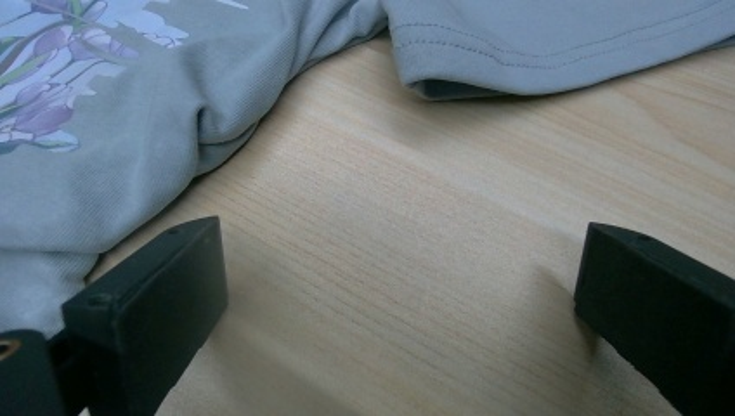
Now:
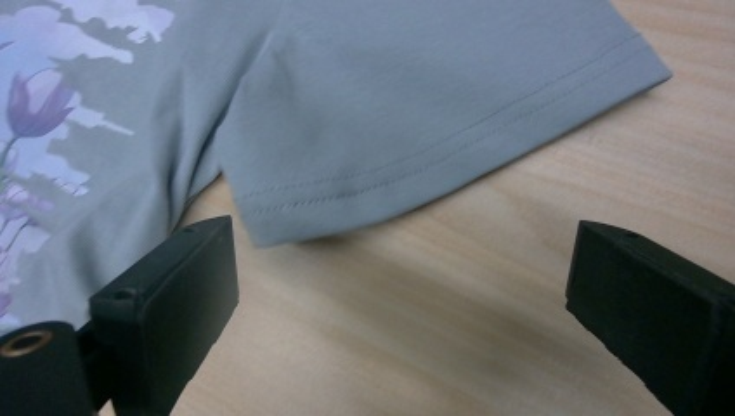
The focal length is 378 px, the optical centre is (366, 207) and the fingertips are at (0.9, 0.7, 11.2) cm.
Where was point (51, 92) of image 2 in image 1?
out of view
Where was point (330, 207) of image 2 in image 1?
[487, 61]
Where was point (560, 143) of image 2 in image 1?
[676, 69]
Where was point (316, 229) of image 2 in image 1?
[474, 74]
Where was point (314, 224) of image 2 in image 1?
[473, 69]
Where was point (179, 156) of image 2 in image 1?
[309, 18]
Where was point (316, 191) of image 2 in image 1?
[474, 44]
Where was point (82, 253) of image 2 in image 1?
[192, 69]
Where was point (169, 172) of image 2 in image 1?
[300, 22]
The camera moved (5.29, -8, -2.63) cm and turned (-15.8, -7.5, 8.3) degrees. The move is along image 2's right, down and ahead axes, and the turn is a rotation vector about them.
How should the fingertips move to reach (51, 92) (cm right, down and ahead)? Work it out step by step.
Same point in image 1: out of view, so can't triangulate
Depth by eye ≈ 16.5 cm
Right of the camera ≈ -13.9 cm
Down from the camera ≈ -5.1 cm
Offset = (right, down, depth) - fingertips = (-13.9, -5.1, 16.5) - (0.9, 0.7, 11.2) = (-14.8, -5.8, 5.3) cm
Is that point where the fingertips would close? no
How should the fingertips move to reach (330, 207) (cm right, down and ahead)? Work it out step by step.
Same point in image 1: (487, 61)
Lens distortion: small
Without the rotation = (487, 61) rotated by (15.8, 7.5, -8.3) degrees = (535, -116)
Disparity in y = -116 - 207 = -323 px
Pixels from centre = -116 - 207 = -323 px
Depth = (focal length * move down - pixels from centre * move ahead) / disparity = (378 * (-8) - (-323) * (-2.63)) / (-323) = (-3024 - 849.49) / (-323) = -3873.49 / (-323) = 12.0 cm
Right of the camera = (x - centre x) * depth / focal length = (330 - 366) * 12.0 / 378 = -1.1 cm
Down from the camera = (y - centre y) * depth / focal length = (207 - 207) * 12.0 / 378 = 0.0 cm
Offset = (right, down, depth) - fingertips = (-1.1, 0.0, 12.0) - (0.9, 0.7, 11.2) = (-2.0, -0.7, 0.8) cm
Is that point where the fingertips would close? maybe
